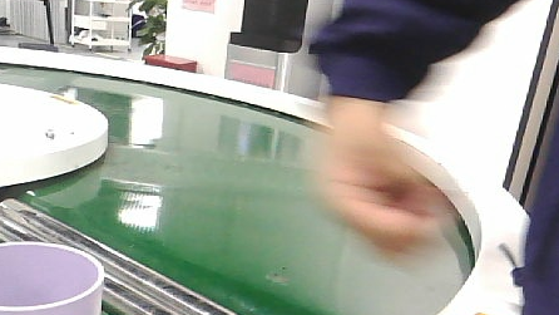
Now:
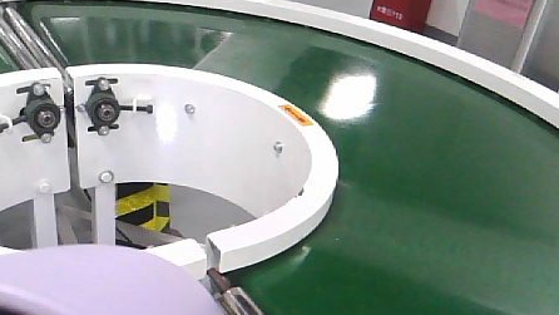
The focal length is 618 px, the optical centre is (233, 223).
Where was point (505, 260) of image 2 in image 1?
[266, 174]
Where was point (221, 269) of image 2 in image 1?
out of view
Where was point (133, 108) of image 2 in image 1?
out of view
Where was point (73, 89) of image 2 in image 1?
out of view
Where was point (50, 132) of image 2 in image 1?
out of view
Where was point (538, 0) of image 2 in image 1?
[277, 85]
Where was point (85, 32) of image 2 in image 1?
out of view
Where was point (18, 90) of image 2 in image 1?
out of view
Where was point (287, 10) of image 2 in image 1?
[50, 58]
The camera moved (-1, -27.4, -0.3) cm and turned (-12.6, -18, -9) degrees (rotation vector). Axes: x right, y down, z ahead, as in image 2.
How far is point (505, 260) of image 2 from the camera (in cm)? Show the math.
In image 1: (266, 174)
Lens distortion: small
With the camera's turn undone = (266, 174) rotated by (12.6, 18, 9) degrees = (497, 46)
Disparity in y = 46 - 260 = -214 px
Pixels from centre = 46 - 223 = -177 px
Depth = (focal length * move down - pixels from centre * move ahead) / disparity = (618 * (-27.4) - (-177) * (-0.3)) / (-214) = (-16933.2 - 53.1) / (-214) = -16986.3 / (-214) = 79.4 cm
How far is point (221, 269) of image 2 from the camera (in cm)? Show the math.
In image 1: out of view, so can't triangulate
Depth ≈ 69.9 cm
